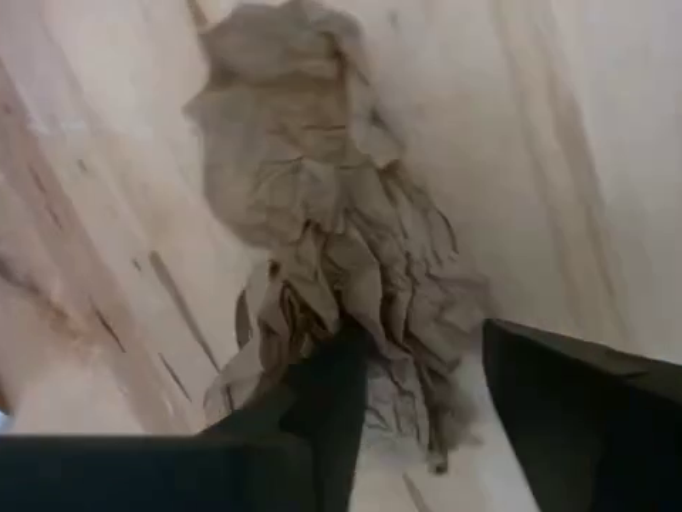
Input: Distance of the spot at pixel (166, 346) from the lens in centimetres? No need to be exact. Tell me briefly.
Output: Around 13 centimeters.
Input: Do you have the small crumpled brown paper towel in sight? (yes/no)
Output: yes
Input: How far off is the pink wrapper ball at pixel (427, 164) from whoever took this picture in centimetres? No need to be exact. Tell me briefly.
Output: There isn't a pink wrapper ball in this view.
